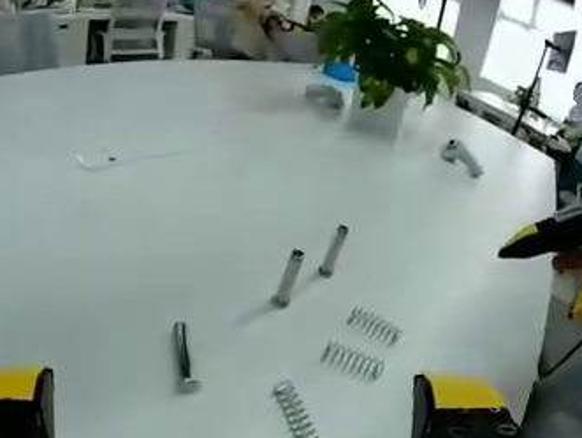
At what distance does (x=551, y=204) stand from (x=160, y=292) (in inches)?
40.60

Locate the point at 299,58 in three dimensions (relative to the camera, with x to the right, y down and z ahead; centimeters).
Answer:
(5.4, -71.9, 157.3)

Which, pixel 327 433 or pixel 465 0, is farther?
pixel 465 0

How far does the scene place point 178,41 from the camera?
2.854 m

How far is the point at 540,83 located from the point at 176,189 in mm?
3037

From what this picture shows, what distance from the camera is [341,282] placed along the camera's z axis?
0.389 metres

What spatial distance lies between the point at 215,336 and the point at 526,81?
18.487 ft

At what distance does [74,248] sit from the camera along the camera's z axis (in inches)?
12.59

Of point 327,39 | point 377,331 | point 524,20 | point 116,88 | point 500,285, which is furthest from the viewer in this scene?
point 524,20

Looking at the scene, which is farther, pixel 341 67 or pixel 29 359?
pixel 341 67

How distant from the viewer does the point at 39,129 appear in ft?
1.659

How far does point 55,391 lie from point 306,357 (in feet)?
0.649

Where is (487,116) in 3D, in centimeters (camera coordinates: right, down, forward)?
(191.0, -93.5, 310.7)

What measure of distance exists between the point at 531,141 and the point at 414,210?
2921 millimetres

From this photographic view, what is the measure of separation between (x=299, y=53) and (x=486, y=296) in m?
1.415

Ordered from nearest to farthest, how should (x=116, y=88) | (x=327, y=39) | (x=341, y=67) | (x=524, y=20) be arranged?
1. (x=116, y=88)
2. (x=327, y=39)
3. (x=341, y=67)
4. (x=524, y=20)

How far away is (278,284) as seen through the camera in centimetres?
36.2

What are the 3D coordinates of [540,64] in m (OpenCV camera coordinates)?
(1.984, -1.143, 2.222)

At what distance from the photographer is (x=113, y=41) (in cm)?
251.9

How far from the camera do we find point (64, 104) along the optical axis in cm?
61.2

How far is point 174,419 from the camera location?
218 mm

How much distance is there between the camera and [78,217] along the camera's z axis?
35.8 centimetres

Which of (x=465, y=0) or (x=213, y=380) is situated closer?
(x=213, y=380)
